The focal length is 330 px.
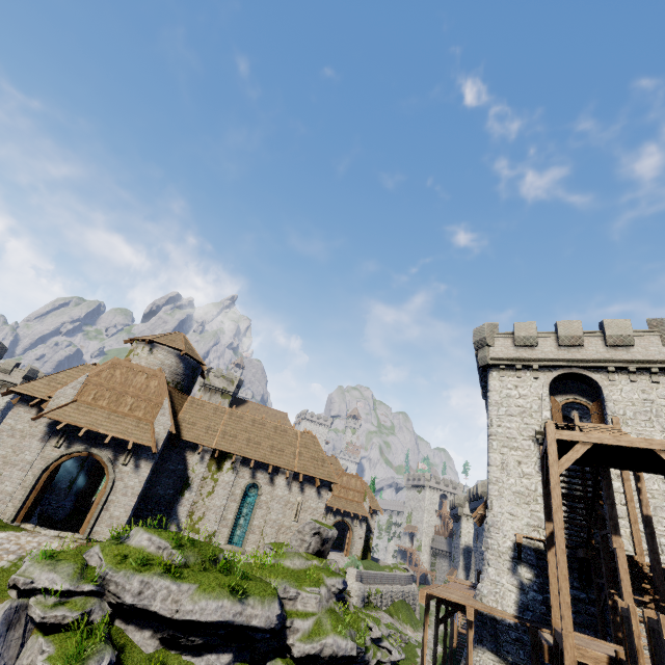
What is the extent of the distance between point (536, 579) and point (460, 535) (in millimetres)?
48037

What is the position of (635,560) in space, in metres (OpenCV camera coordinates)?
(12.95, 9.75, 14.22)

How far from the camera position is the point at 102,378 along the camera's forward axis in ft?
65.2

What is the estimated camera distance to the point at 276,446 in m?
25.0

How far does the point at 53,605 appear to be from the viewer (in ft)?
36.6

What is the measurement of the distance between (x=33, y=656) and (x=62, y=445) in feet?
32.9

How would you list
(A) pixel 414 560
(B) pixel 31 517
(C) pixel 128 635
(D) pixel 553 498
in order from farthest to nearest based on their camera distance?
(A) pixel 414 560, (B) pixel 31 517, (C) pixel 128 635, (D) pixel 553 498

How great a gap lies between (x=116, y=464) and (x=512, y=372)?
25.3 m

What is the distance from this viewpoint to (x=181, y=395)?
24656 millimetres

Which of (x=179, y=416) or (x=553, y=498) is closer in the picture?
(x=553, y=498)

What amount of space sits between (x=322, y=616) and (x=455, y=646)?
86.2 feet

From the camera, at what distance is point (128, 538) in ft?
46.7

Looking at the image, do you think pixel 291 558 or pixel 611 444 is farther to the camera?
pixel 291 558

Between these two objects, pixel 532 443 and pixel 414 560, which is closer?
pixel 532 443

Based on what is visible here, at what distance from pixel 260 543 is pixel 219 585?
9013mm

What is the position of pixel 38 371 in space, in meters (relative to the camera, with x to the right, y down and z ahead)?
(-44.06, 5.85, 49.91)

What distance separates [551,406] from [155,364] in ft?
90.7

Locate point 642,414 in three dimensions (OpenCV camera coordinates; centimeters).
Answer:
(1772, 466, 1900)

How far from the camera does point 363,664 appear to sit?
18297 millimetres

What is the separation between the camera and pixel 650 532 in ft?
43.0

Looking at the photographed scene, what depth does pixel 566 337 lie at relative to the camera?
72.0 ft

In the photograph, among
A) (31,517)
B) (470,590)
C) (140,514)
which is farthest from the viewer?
(470,590)

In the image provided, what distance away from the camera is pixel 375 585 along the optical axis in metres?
33.0
